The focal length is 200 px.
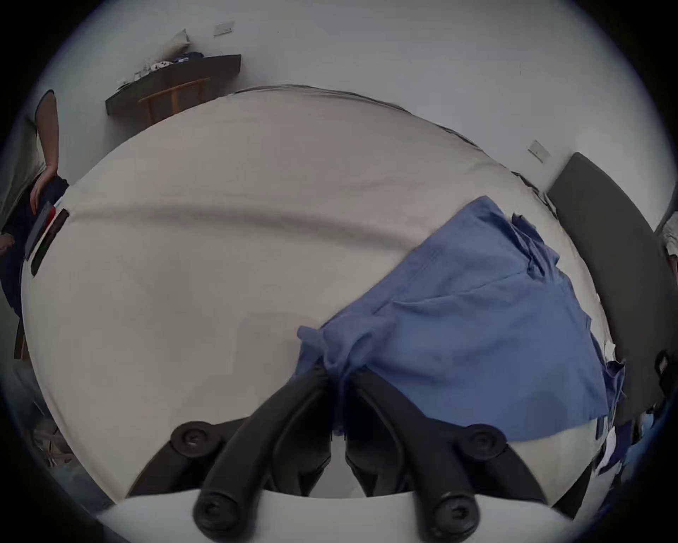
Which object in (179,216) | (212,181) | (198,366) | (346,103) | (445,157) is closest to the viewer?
(198,366)

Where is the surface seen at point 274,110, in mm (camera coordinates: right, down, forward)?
(-175, -436, 409)

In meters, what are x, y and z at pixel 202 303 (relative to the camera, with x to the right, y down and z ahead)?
(-0.097, 0.022, 0.120)

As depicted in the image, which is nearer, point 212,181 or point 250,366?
point 250,366

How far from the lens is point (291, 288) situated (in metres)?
0.142

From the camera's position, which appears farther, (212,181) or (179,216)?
(212,181)

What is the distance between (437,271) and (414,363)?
0.303 ft

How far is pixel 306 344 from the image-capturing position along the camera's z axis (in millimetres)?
118

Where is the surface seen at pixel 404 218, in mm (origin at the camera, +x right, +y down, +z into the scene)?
(75, -62, 219)

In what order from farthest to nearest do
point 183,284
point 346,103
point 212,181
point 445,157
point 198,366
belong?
point 346,103
point 445,157
point 212,181
point 183,284
point 198,366

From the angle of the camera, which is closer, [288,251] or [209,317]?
[209,317]

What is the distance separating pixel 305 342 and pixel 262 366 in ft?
0.101

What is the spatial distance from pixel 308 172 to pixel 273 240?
4.89 inches

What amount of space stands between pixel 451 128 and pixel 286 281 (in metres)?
1.306

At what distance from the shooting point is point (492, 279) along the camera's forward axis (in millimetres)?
191

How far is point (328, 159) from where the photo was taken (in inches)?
10.56

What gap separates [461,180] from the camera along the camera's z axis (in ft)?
1.192

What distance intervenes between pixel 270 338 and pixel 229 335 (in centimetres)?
2.8

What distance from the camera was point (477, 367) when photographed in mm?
134

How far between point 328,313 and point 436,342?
86 mm

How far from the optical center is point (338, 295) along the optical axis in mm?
147

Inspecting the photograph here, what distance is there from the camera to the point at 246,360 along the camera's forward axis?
10.8 cm

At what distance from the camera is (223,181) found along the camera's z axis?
19.6cm
